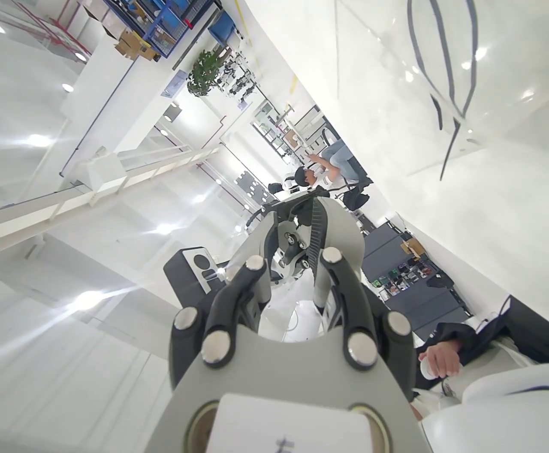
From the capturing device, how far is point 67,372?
321.4 centimetres

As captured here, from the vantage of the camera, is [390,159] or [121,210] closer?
[390,159]

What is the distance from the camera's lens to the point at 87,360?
11.331 ft

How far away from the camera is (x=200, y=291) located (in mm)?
170

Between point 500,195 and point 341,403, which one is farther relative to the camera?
point 500,195

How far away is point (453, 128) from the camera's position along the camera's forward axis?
13.9 centimetres

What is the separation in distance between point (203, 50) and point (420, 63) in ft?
18.94

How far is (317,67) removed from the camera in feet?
0.94

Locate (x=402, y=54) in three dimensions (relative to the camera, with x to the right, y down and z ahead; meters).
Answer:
(0.077, -0.108, 0.132)

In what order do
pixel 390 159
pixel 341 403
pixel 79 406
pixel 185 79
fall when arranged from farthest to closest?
pixel 185 79 → pixel 79 406 → pixel 390 159 → pixel 341 403

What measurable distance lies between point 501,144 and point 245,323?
17.2 cm

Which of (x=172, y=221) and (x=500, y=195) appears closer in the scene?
(x=500, y=195)

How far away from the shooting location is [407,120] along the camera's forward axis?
0.594 feet

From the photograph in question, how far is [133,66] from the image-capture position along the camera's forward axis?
3963mm

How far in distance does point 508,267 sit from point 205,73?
19.149ft

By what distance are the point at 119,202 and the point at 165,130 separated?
9.413ft

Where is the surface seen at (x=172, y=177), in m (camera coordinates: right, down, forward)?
(-3.838, -1.111, 6.168)

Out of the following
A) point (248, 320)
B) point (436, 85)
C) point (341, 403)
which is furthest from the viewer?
point (436, 85)

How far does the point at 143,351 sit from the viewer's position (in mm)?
4009

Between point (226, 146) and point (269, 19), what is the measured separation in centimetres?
746.9

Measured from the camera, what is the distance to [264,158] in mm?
6744

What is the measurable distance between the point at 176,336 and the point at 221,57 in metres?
5.90

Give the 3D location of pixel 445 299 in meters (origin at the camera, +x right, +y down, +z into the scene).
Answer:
(3.373, 1.923, 4.185)
